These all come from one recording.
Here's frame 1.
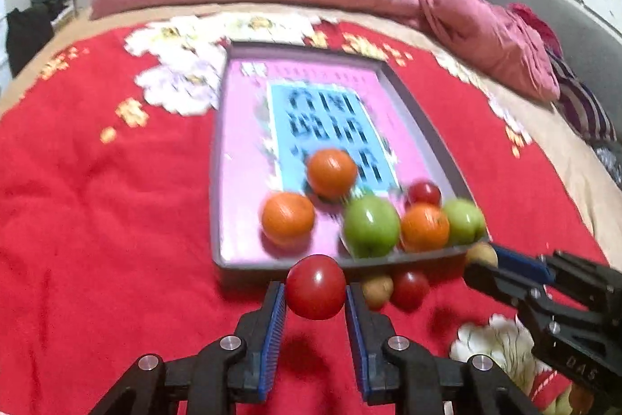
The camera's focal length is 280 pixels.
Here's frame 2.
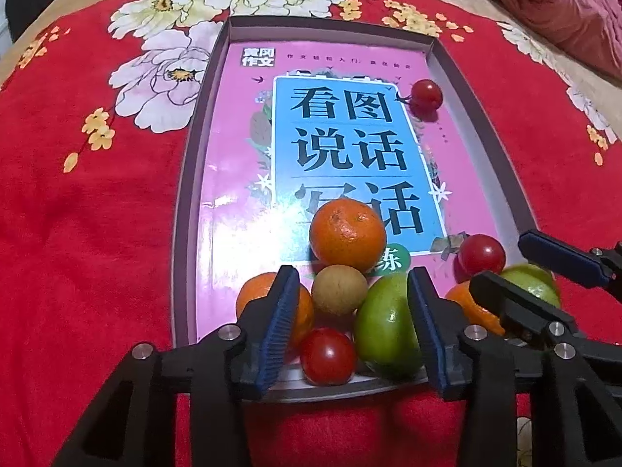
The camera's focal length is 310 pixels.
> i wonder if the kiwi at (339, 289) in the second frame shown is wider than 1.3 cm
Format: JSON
{"answer": true}
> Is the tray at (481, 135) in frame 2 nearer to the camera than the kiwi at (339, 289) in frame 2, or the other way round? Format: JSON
{"answer": "kiwi"}
